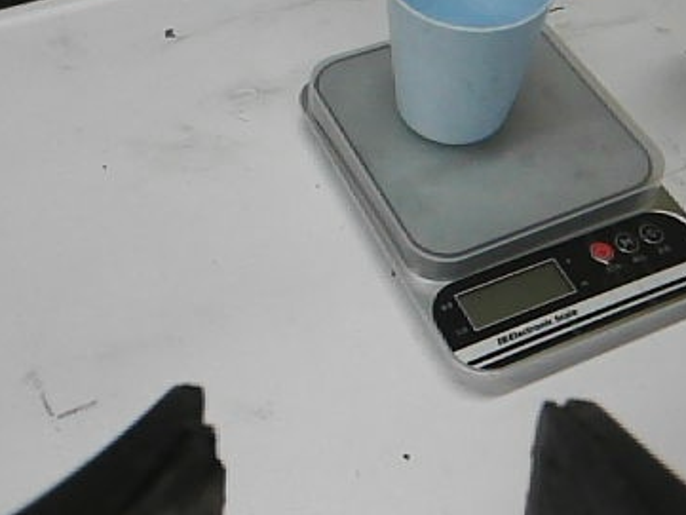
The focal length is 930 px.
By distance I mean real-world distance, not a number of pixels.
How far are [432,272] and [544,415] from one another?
30.7 cm

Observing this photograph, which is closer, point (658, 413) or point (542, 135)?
point (658, 413)

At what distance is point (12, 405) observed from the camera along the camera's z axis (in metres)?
0.411

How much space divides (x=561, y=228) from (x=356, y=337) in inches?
4.31

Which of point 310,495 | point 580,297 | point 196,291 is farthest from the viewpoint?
point 196,291

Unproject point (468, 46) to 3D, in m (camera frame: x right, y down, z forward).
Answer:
(0.053, -0.089, 0.392)

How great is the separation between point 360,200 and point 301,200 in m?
0.038

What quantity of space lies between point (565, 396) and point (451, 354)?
0.057m

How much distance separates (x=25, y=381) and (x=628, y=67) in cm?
37.4

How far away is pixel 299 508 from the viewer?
0.383m

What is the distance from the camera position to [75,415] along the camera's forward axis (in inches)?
16.10

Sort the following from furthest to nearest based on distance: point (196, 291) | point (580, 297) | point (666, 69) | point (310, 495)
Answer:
point (666, 69) > point (196, 291) > point (580, 297) > point (310, 495)

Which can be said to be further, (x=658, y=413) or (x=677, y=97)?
(x=677, y=97)

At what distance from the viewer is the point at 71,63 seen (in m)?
0.542

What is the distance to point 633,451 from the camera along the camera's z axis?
0.099 m

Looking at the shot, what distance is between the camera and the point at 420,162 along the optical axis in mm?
450

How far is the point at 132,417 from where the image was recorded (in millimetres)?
409

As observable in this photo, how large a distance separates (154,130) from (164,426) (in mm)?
422

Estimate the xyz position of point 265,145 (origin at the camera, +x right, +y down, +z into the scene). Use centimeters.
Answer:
(-4.2, -6.1, 50.6)

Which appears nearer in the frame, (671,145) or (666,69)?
(671,145)

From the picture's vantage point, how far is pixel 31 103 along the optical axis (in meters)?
0.523

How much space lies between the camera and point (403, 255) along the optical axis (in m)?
0.431

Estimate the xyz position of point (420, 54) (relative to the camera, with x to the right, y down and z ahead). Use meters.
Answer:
(0.035, -0.090, 0.410)
